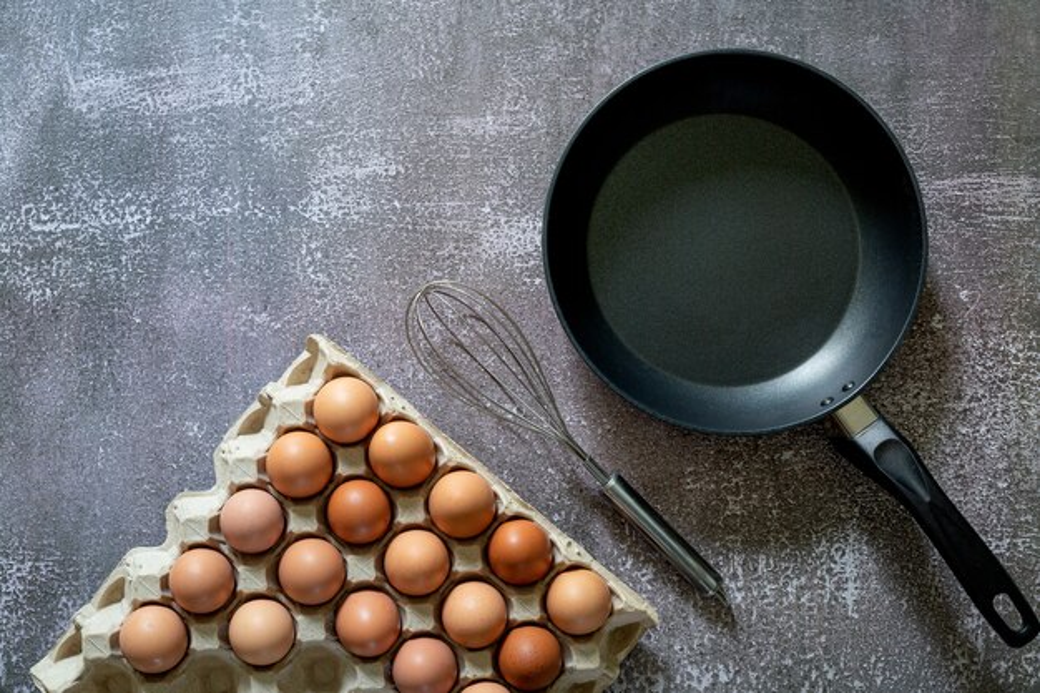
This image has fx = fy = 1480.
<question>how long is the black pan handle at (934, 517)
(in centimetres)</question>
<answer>Based on the photo, the length of the black pan handle at (934, 517) is estimated at 19 cm.</answer>
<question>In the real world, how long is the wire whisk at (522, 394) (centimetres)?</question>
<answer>A ruler laid along the wire whisk at (522, 394) would read about 29 cm.</answer>
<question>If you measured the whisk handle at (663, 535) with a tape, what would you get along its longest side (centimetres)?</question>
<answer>Physically, the whisk handle at (663, 535) is about 11 cm in length.</answer>
